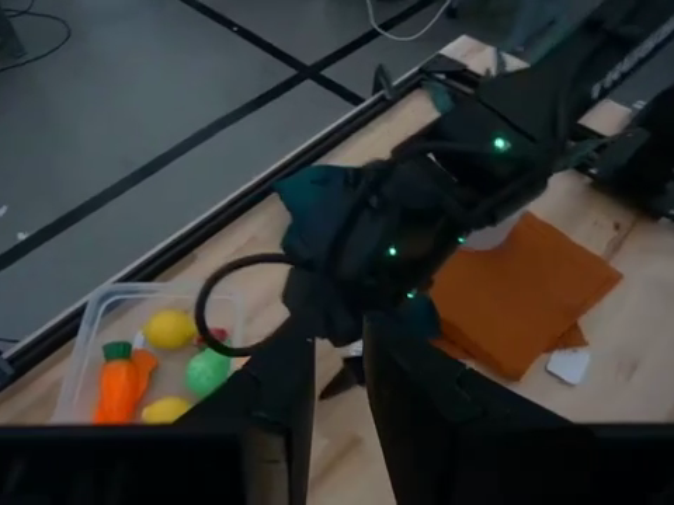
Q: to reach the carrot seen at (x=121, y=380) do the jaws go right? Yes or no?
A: No
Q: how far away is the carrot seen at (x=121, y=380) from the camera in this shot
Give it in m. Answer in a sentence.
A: It's 0.474 metres away.
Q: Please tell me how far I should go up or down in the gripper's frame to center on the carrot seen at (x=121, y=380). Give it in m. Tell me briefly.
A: A correction of 0.229 metres down.
